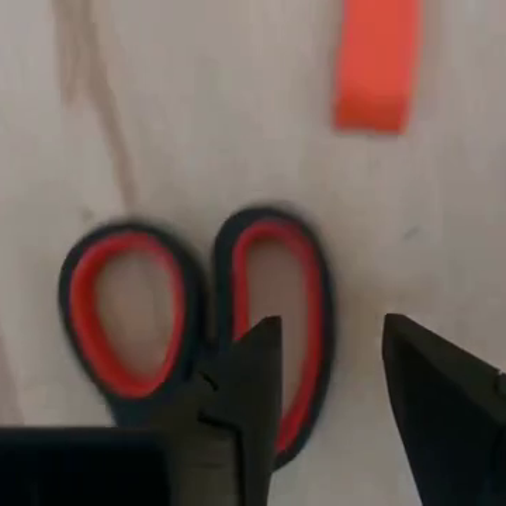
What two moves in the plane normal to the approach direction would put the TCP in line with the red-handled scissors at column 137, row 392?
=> Left 5 cm, down 2 cm.
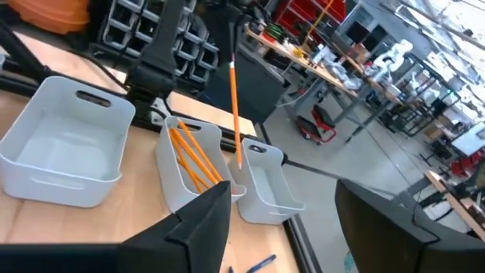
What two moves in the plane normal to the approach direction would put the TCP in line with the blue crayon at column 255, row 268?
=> Left 2 cm, down 34 cm.
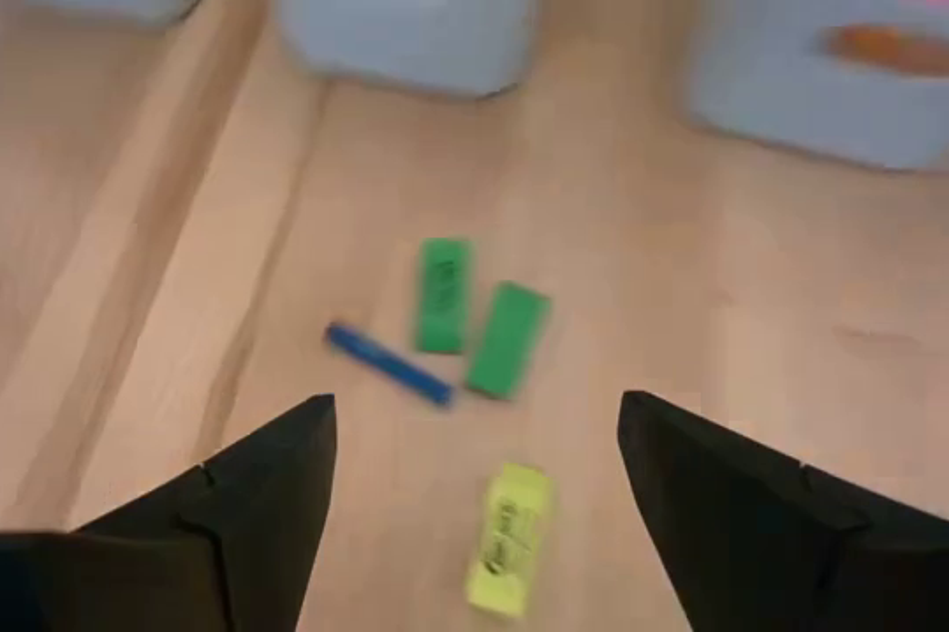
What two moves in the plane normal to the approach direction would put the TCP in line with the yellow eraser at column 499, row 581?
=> Right 2 cm, down 9 cm.
